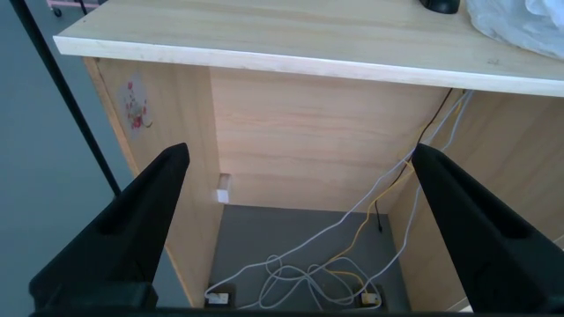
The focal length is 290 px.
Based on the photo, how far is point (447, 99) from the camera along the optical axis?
0.789m

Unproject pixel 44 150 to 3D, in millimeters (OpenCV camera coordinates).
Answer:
(-989, -69, 1210)

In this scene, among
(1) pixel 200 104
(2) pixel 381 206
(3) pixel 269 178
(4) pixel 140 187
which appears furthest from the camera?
(2) pixel 381 206

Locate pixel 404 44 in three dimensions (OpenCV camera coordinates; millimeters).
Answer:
(138, -135, 318)

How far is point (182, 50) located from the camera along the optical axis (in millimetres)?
276

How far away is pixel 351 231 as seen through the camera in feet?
3.758

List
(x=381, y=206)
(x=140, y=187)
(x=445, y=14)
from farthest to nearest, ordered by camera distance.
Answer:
(x=381, y=206) > (x=445, y=14) > (x=140, y=187)

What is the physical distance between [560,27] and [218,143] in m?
0.768

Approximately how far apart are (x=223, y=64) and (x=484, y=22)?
31.9 centimetres

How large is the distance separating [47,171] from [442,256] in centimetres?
146.9

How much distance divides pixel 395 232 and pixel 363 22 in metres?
0.959

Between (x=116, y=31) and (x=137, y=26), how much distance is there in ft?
0.065

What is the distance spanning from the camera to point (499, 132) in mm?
650

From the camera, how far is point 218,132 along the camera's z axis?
2.828 feet

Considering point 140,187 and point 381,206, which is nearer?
point 140,187

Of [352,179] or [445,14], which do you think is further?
[352,179]

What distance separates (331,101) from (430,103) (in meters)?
0.282

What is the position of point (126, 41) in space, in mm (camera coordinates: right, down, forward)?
(-144, -117, 269)

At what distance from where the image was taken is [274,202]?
1.153 m

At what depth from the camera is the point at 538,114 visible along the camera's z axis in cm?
55.9

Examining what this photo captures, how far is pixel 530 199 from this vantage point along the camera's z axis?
58.0 centimetres

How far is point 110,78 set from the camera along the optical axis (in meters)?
0.304

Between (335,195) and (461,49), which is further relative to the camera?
(335,195)
